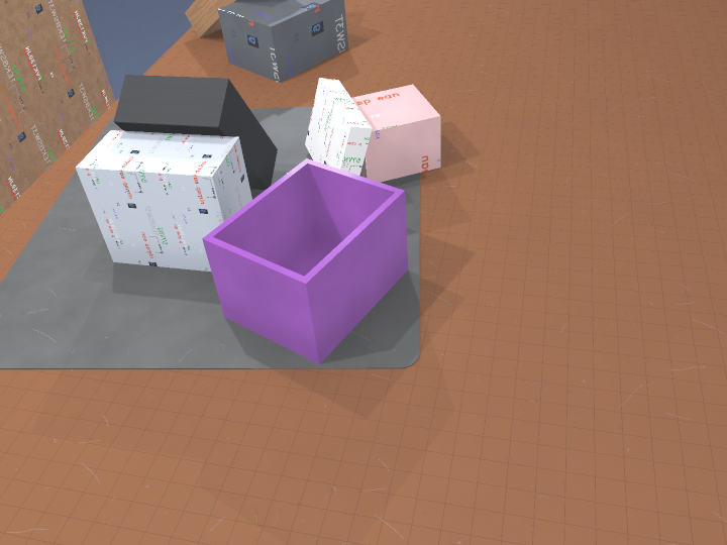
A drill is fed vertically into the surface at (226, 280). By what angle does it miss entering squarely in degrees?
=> around 90 degrees
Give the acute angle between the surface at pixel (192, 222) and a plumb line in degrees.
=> around 0 degrees
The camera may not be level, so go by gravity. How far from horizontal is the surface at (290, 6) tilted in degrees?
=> around 0 degrees
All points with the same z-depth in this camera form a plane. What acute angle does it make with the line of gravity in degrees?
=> around 41 degrees
